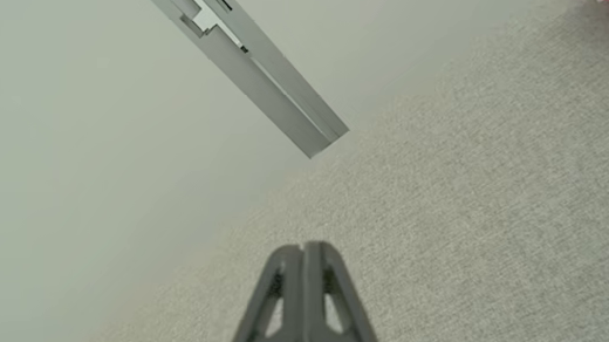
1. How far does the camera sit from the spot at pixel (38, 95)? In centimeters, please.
About 80.7 centimeters
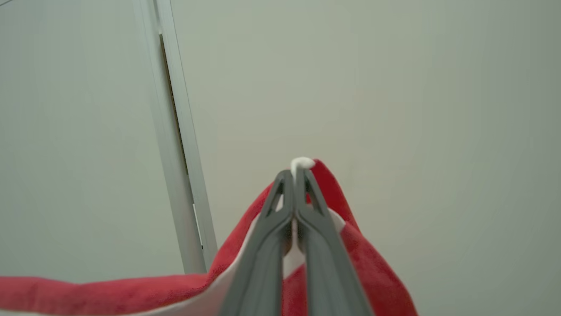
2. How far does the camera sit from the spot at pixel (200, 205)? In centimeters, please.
About 50.5 centimeters
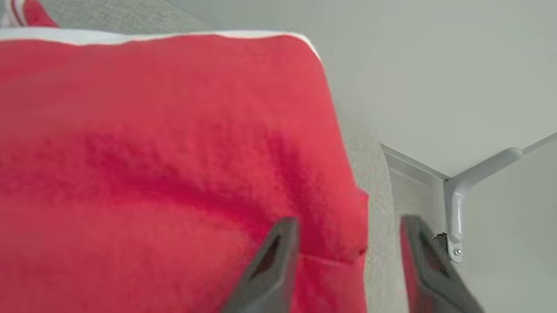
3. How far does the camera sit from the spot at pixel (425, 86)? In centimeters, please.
About 61.5 centimeters
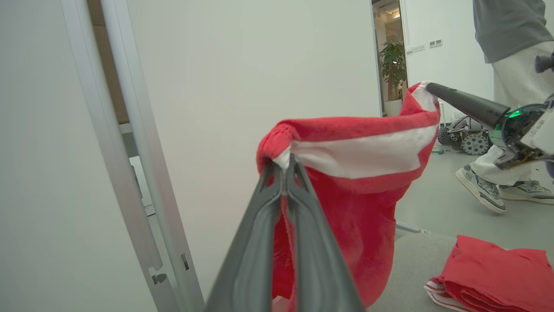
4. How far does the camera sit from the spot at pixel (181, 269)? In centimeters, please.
About 39.7 centimeters
